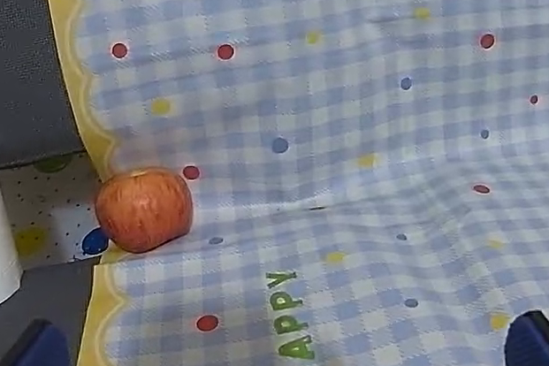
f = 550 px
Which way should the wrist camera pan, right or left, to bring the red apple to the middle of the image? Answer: left
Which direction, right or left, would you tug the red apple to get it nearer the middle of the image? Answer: right
